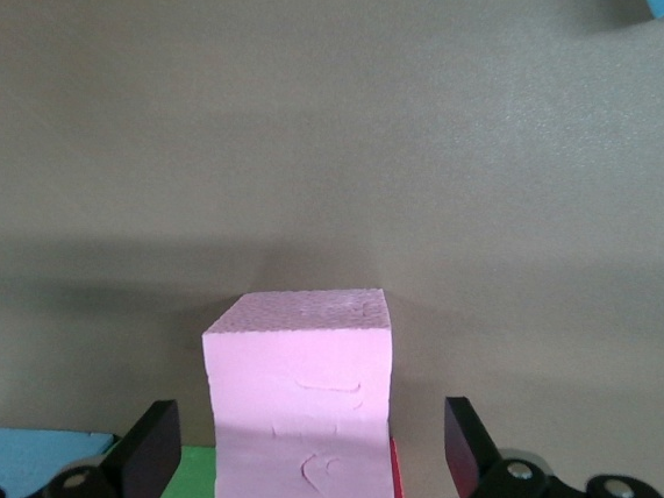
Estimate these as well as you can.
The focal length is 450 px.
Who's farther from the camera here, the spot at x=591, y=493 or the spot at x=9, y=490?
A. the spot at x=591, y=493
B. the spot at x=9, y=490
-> B
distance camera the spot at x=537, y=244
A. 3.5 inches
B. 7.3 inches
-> B
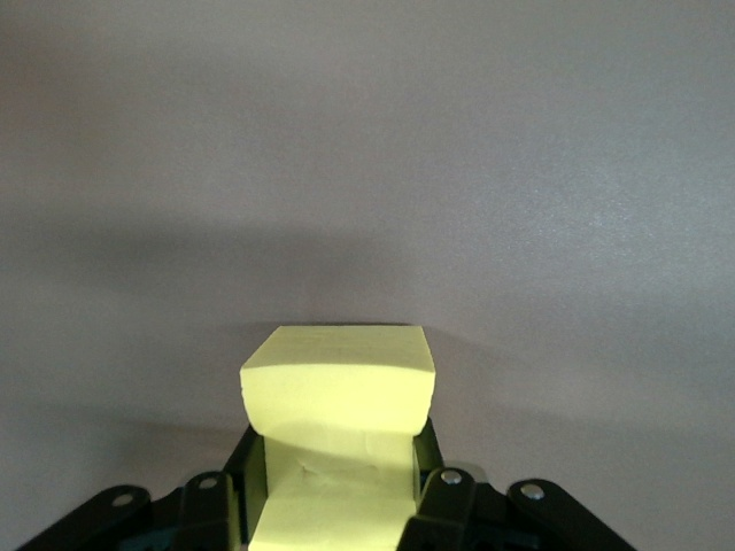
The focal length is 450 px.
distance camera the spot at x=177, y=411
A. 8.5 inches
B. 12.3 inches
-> A
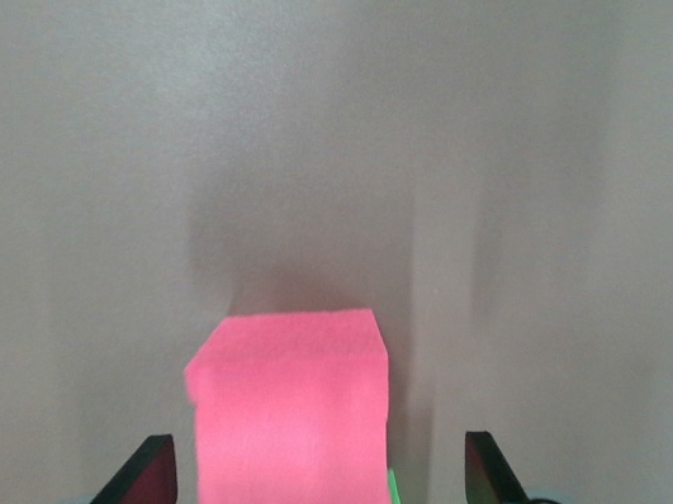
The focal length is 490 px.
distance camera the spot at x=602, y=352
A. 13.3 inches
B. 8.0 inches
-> B
